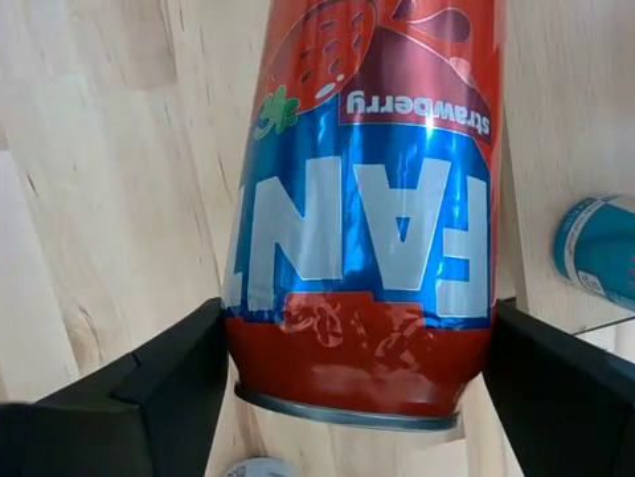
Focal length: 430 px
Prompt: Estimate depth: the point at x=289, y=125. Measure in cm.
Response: Roughly 9.3 cm

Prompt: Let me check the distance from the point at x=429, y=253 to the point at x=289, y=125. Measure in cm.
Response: Roughly 4.0 cm

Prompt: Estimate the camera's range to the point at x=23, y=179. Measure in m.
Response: Roughly 0.229 m

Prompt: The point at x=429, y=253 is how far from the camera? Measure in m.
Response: Roughly 0.083 m

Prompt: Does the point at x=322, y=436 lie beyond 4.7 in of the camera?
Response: Yes

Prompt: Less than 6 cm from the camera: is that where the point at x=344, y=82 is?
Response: No

